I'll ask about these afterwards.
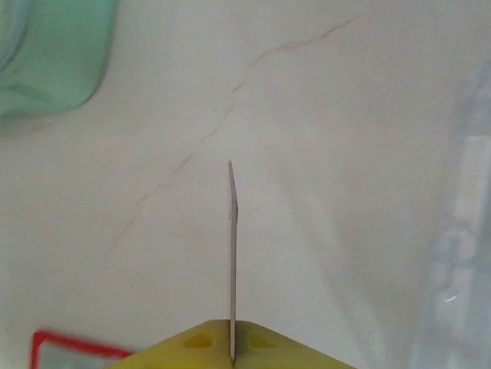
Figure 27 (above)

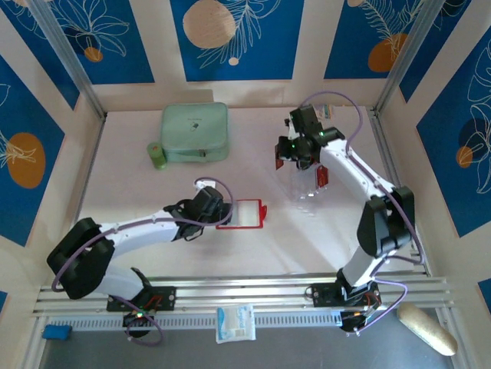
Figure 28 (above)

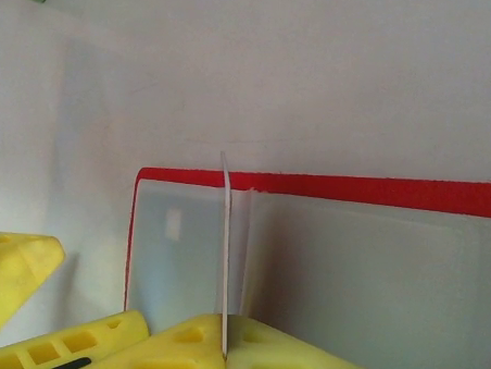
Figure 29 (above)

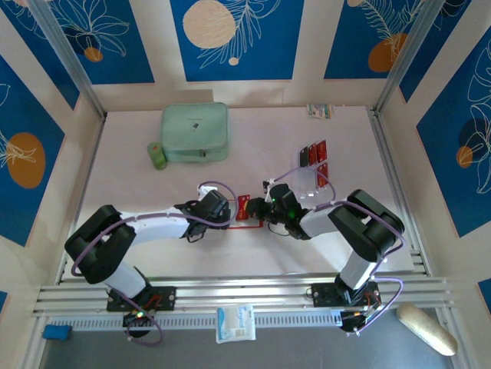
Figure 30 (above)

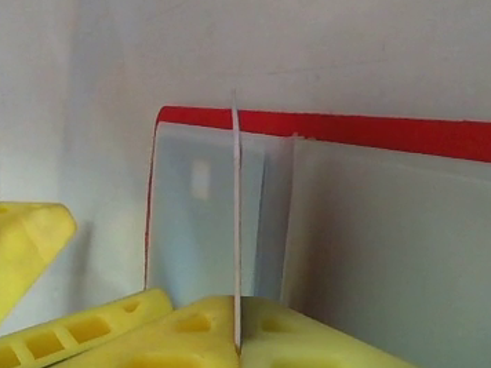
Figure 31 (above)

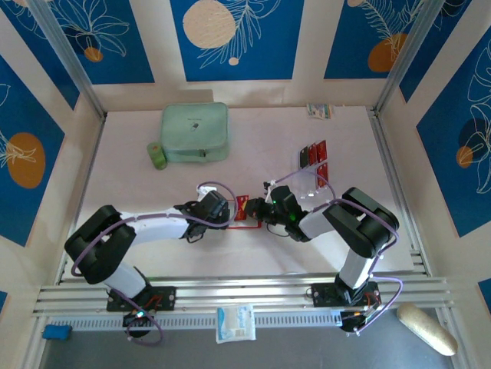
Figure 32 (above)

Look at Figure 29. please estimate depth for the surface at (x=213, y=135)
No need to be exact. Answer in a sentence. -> It's roughly 16 cm from the lens.
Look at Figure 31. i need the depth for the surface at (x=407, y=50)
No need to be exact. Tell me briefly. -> About 11 cm.
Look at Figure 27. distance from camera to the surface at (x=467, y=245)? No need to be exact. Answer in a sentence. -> It's 23 cm away.
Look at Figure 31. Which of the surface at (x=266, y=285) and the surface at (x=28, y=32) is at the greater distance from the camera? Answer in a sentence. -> I think the surface at (x=28, y=32).
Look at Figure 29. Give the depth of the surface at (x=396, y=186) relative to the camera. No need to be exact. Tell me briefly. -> 10 cm, roughly.
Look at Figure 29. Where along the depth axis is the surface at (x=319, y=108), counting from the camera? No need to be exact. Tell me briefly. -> 12 cm.
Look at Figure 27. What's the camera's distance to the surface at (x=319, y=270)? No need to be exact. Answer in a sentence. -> Its depth is about 25 cm.
